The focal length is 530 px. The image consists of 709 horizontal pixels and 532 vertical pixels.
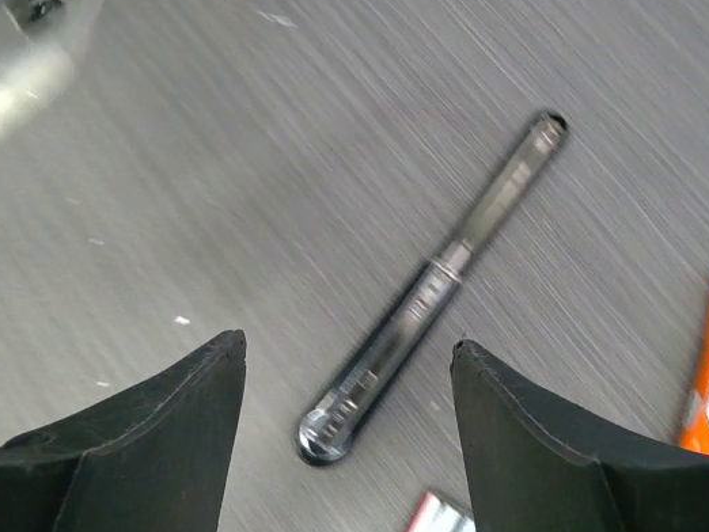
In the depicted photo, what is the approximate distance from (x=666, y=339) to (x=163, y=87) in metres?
0.398

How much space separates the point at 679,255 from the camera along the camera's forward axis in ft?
1.245

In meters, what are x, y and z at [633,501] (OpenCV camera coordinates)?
(0.028, 0.024, 0.052)

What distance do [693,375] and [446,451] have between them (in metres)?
0.180

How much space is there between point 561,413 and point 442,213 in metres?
0.295

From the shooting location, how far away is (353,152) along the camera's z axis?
15.15 inches

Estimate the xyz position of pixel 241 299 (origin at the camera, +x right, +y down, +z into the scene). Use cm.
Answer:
(-7.5, 2.2, 35.1)

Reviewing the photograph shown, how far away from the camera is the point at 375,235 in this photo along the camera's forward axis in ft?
1.211

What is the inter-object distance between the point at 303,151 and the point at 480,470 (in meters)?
0.303

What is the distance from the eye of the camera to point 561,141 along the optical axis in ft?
1.297

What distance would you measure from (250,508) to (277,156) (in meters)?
0.233

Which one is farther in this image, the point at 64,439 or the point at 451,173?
the point at 451,173

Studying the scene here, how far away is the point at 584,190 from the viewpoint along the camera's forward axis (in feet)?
1.275

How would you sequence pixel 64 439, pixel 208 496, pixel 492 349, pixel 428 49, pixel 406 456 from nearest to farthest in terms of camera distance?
pixel 64 439 → pixel 208 496 → pixel 406 456 → pixel 492 349 → pixel 428 49

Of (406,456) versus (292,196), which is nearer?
(406,456)

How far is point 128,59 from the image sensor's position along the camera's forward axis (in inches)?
15.49

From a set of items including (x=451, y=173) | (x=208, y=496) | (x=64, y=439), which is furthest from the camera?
(x=451, y=173)

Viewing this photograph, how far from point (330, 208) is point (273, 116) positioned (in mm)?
82

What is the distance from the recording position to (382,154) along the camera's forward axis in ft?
1.267

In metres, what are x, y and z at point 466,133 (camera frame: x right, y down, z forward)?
(0.083, -0.098, 0.395)

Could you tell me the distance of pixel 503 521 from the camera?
0.318 ft

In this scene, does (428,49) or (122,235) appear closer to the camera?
(122,235)

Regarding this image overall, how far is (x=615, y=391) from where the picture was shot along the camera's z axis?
0.350m
